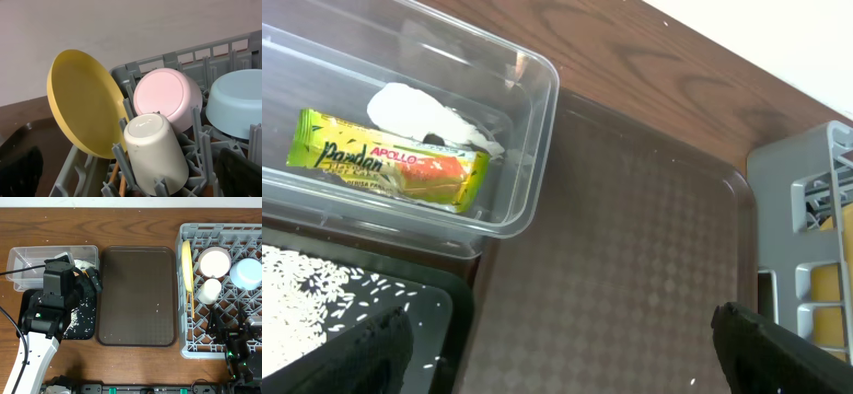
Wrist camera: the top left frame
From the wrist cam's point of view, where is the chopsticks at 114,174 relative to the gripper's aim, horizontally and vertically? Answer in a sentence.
0.8 inches left and 5.7 inches down should do it.
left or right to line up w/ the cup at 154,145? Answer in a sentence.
Pretty sure it's right.
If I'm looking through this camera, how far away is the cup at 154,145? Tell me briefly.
7.5 inches, roughly.
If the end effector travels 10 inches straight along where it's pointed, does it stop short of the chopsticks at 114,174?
No.
